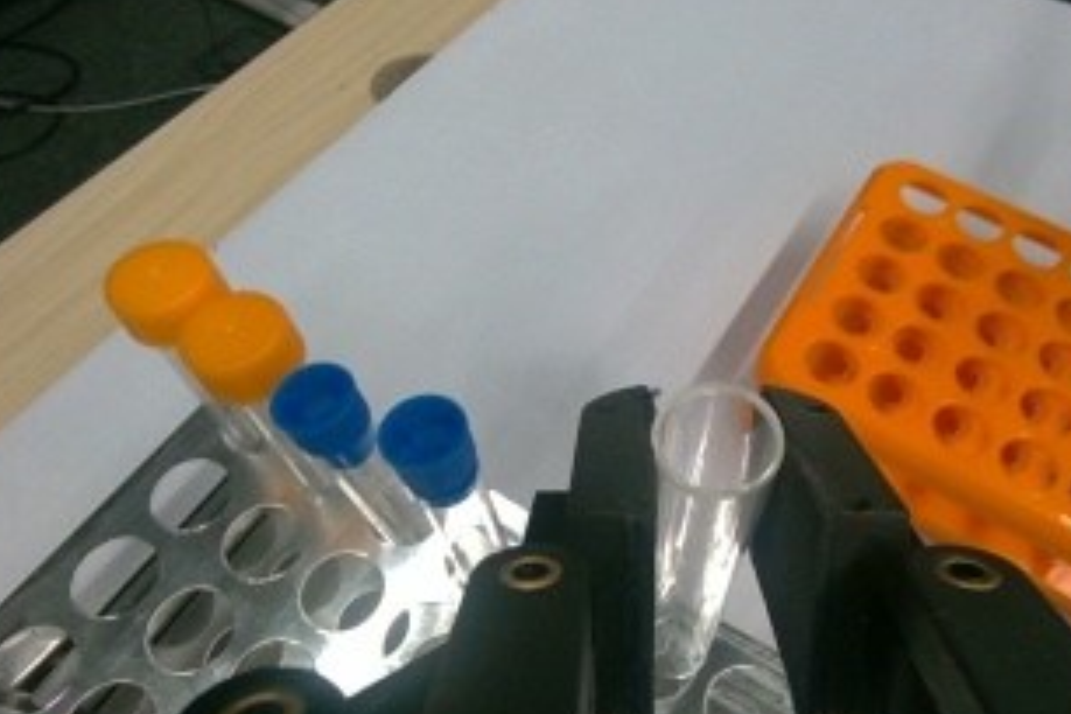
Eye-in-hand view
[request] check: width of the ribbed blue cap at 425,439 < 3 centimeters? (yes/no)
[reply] yes
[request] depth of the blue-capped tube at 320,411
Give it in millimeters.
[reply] I'd estimate 142 millimeters.
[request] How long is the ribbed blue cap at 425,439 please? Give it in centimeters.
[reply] It's 2.1 centimeters long.
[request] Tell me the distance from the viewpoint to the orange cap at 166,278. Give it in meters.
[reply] About 0.149 meters.
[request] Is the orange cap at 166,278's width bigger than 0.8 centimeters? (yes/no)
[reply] yes
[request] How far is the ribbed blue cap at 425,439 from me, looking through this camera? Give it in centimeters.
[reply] 13.6 centimeters from the camera.
